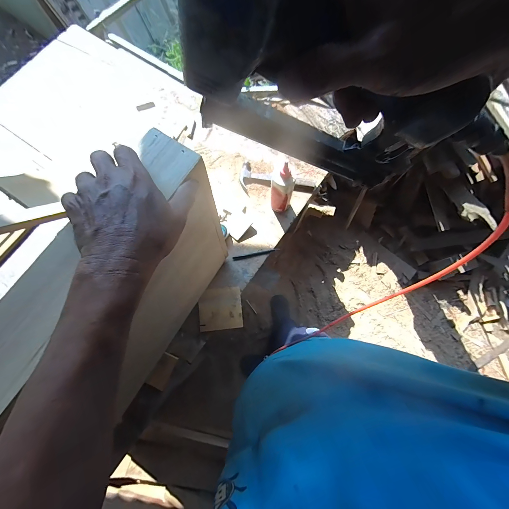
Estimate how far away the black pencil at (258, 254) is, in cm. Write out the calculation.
Edge pixels: (232, 259), (278, 249)
True size parallel to the image plane ≈ 15.3 cm
Size in the image = sqrt((278 - 232)^2 + (259 - 249)^2) = 47 px
Focal length ≈ 250 px
Distance = focal length * true size / size in the image = 250 * 15.3 / 47 = 81.4 cm
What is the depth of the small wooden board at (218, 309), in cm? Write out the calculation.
Edge pixels: (220, 288), (220, 330)
True size parallel to the image plane ≈ 12.7 cm
Size in the image = 330 - 288 = 42 px
Distance = focal length * true size / size in the image = 250 * 12.7 / 42 = 75.6 cm
